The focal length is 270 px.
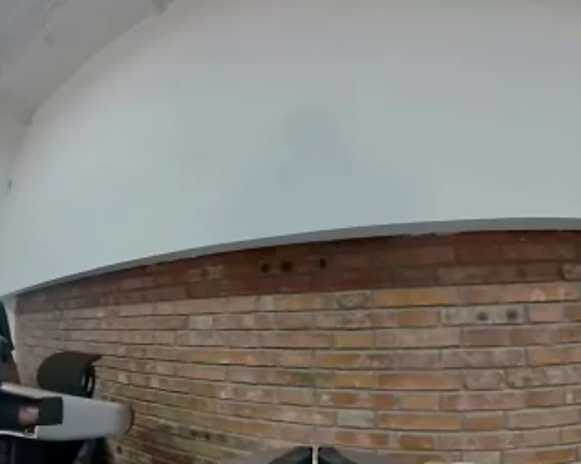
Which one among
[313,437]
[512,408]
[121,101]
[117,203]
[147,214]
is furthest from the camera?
[121,101]

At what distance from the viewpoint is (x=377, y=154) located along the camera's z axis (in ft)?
2.370

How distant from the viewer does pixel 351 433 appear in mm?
636

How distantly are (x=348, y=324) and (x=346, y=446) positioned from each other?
37.3 cm

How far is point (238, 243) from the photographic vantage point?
82.2cm

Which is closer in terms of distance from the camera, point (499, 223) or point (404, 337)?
point (499, 223)

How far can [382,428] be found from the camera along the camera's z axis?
0.611 m

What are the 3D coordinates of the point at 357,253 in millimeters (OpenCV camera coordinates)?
(196, 58, 806)

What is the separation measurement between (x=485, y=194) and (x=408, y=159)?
0.684 feet

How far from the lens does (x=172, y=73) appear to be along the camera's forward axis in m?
1.208

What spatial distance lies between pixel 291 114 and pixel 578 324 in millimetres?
1038

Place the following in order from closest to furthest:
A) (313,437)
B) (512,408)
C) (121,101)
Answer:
(512,408), (313,437), (121,101)

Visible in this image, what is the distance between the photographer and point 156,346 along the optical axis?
39.17 inches

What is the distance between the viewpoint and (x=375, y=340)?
0.705 meters

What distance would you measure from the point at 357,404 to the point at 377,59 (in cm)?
105.1

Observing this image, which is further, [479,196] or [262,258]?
[262,258]

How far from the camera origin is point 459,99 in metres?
0.692

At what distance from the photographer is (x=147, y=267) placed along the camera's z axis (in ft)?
3.677

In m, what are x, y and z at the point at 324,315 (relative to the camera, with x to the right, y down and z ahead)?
(0.098, 0.242, 0.784)

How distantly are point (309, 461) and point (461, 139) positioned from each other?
79.2 centimetres

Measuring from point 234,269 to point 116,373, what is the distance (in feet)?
2.582

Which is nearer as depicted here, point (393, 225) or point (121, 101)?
point (393, 225)

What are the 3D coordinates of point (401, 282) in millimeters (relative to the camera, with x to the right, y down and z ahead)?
(310, 132, 731)
